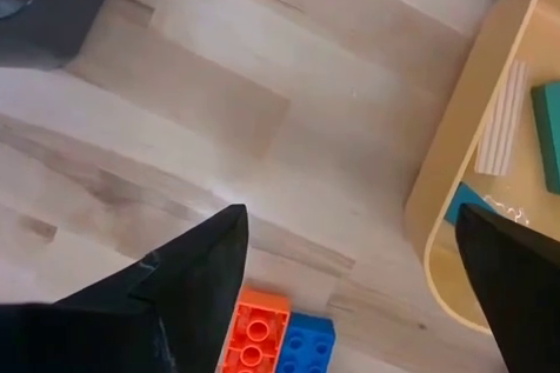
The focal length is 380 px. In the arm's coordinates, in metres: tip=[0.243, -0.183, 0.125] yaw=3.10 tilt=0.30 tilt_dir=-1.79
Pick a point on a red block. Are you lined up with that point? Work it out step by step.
Red block: pixel (262, 308)
Where the gripper would land: (331, 175)
Offset right in the picture ≈ -0.042 m
Offset up in the picture ≈ -0.076 m
Picture right, in the arm's axes = (cos(yaw), sin(yaw)) = (cos(3.10), sin(3.10)) = (-0.999, 0.042)
Picture up, in the arm's axes = (-sin(yaw), cos(yaw)) = (-0.042, -0.999)
Move = offset right × picture right + offset up × picture up = -0.042 × (-0.999, 0.042) + (-0.076) × (-0.042, -0.999) = (0.045, 0.074) m
New position = tip + move = (0.243, -0.183) + (0.045, 0.074) = (0.288, -0.109) m
Length of the move = √(0.045² + 0.074²) = 0.087 m
Lined up (within 0.02 m)? 0.087 ≥ 0.02, so no
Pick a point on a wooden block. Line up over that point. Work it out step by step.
Wooden block: pixel (495, 144)
Where the gripper would land: (331, 175)
Offset right in the picture ≈ 0.102 m
Offset up in the picture ≈ 0.021 m
Picture right, in the arm's axes = (cos(yaw), sin(yaw)) = (cos(3.10), sin(3.10)) = (-0.999, 0.042)
Picture up, in the arm's axes = (-sin(yaw), cos(yaw)) = (-0.042, -0.999)
Move = offset right × picture right + offset up × picture up = 0.102 × (-0.999, 0.042) + 0.021 × (-0.042, -0.999) = (-0.103, -0.017) m
New position = tip + move = (0.243, -0.183) + (-0.103, -0.017) = (0.140, -0.200) m
Length of the move = √((-0.103)² + (-0.017)²) = 0.104 m
Lined up to begin with (within 0.02 m)? 0.104 ≥ 0.02, so no
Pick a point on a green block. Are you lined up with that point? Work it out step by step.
Green block: pixel (555, 97)
Where the gripper would land: (331, 175)
Offset right in the picture ≈ 0.141 m
Offset up in the picture ≈ 0.050 m
Picture right, in the arm's axes = (cos(yaw), sin(yaw)) = (cos(3.10), sin(3.10)) = (-0.999, 0.042)
Picture up, in the arm's axes = (-sin(yaw), cos(yaw)) = (-0.042, -0.999)
Move = offset right × picture right + offset up × picture up = 0.141 × (-0.999, 0.042) + 0.050 × (-0.042, -0.999) = (-0.143, -0.044) m
New position = tip + move = (0.243, -0.183) + (-0.143, -0.044) = (0.100, -0.227) m
Length of the move = √((-0.143)² + (-0.044)²) = 0.150 m
Lined up (within 0.02 m)? 0.150 ≥ 0.02, so no
